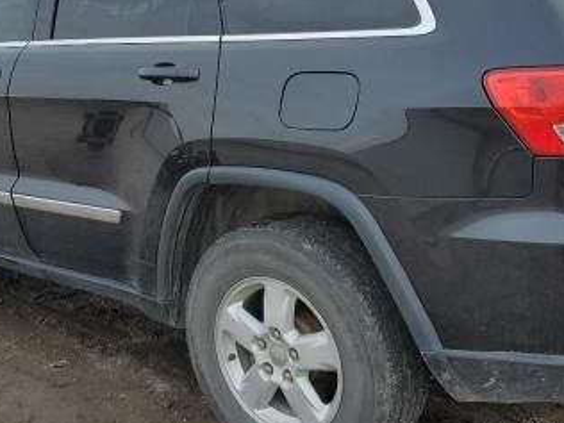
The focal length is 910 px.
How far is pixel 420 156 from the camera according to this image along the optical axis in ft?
7.81

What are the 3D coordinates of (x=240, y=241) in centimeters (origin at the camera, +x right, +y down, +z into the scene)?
(-13, 9, 282)

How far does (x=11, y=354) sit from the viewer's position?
3889mm

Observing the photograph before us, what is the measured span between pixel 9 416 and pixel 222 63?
1.57 metres

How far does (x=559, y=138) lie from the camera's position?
7.34 feet

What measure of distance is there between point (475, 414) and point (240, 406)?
0.89 metres

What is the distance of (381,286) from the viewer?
2640 mm

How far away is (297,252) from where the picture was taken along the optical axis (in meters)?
2.67

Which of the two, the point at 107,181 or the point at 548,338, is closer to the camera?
the point at 548,338

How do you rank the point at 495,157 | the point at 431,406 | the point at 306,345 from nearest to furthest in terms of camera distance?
the point at 495,157 < the point at 306,345 < the point at 431,406

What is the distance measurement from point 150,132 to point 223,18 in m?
0.45

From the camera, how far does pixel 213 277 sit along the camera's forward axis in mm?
2907

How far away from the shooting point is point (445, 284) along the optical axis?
243 centimetres

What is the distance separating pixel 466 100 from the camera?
7.57ft

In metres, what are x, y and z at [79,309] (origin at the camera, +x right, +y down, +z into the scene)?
(-0.97, 0.47, 4.34)

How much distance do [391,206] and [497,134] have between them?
13.6 inches

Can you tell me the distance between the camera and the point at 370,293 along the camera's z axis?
261 cm

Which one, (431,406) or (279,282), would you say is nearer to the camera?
(279,282)

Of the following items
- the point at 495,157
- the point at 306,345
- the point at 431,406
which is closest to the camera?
the point at 495,157

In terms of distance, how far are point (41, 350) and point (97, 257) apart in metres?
0.78

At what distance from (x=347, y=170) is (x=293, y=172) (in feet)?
0.63

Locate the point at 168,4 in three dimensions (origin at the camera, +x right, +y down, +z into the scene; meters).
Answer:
(-0.39, -0.71, 3.08)

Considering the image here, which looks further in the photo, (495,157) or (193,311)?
(193,311)
